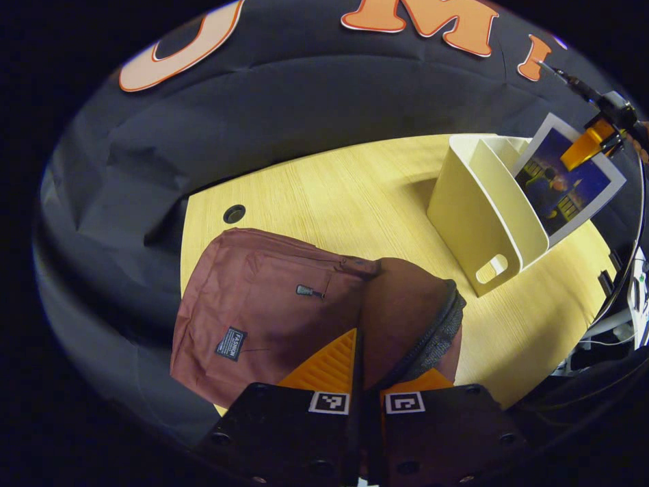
Prompt: What is the depth value of the maroon schoolbag @ <257, 318>? Measure in centimetres. Just the number.
Response: 26.6

Prompt: Along the viewing direction, how far away is the point at <176, 265>? Measure in centimetres. Just the number.
Response: 44.6

Prompt: Judge whether the point at <330, 174> lies more than 100 cm away from the camera. Write 1 for yes and 0 for no.
Response: 0

Prompt: Could you estimate how far the point at <220, 389> is from the camera? Measure in centimetres. Just the number.
Response: 20.0

Prompt: Now find how far the maroon schoolbag @ <257, 318> is from the point at <328, 171>. Measure in centimetres. Just the number.
Response: 41.1

Prompt: Find out if the point at <262, 180> is farther than 76 cm from the camera
Write 1 for yes and 0 for no.
Response: 0

